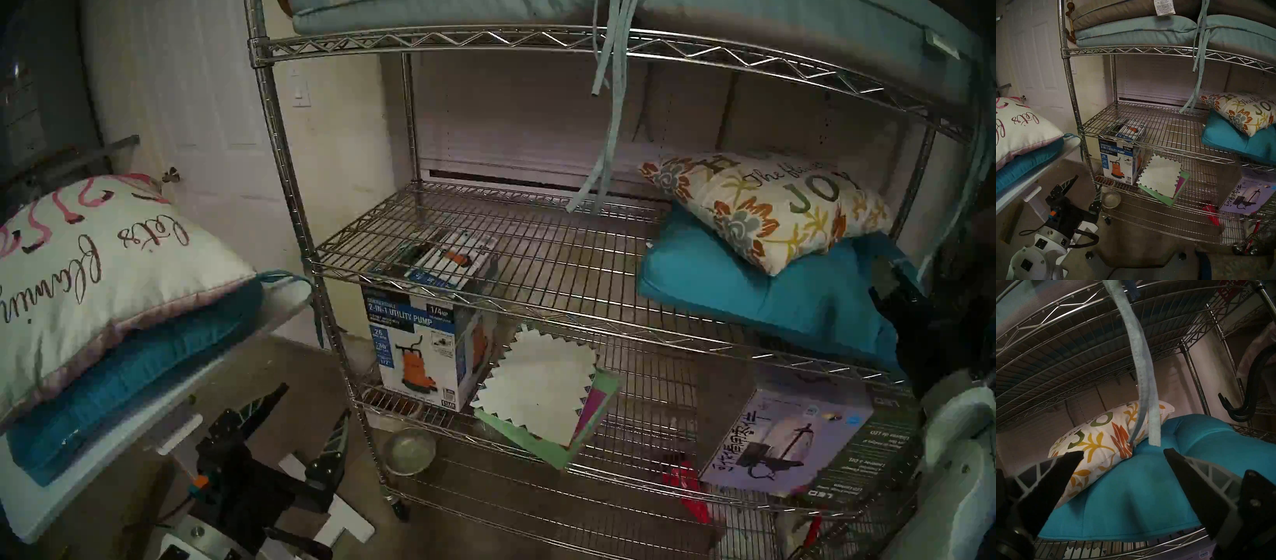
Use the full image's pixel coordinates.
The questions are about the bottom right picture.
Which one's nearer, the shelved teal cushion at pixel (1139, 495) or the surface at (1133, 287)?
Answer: That would be the surface at (1133, 287).
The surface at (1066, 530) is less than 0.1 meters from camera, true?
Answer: no
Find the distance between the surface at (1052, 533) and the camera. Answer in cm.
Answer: Looks like 19.3 centimeters.
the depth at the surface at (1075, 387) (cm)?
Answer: I'd say 53.7 centimeters.
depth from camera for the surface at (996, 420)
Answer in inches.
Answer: The camera is 17.7 inches from the surface at (996, 420).
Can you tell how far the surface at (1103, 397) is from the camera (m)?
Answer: That's 0.692 meters.
